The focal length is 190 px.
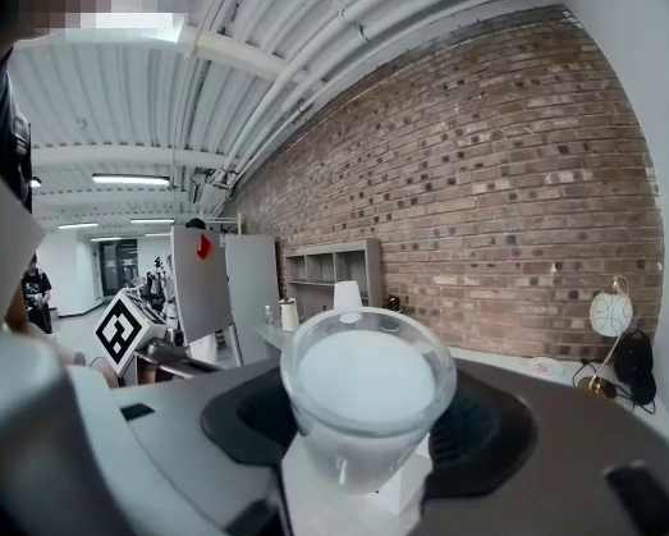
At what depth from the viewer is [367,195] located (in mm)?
1137

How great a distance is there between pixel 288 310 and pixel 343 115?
4.881 feet

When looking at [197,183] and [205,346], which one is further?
[197,183]

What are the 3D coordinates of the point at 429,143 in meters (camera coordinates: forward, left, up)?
(0.805, -0.465, 0.637)

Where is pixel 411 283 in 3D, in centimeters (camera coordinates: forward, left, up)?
(97.6, -40.6, -8.4)

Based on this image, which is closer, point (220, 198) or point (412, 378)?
point (412, 378)

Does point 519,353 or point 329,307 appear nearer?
point 519,353

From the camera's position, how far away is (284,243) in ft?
6.473

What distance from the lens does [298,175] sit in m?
1.698

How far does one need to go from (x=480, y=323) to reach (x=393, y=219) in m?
0.695

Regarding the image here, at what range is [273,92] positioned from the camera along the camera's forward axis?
1171mm

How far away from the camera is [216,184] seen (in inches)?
111.52

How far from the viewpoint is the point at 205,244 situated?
1.448 meters

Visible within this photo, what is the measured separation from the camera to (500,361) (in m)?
0.604

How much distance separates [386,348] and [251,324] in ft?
6.473

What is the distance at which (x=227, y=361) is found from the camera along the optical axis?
2091mm

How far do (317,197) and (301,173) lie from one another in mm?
380

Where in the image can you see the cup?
[365, 392]
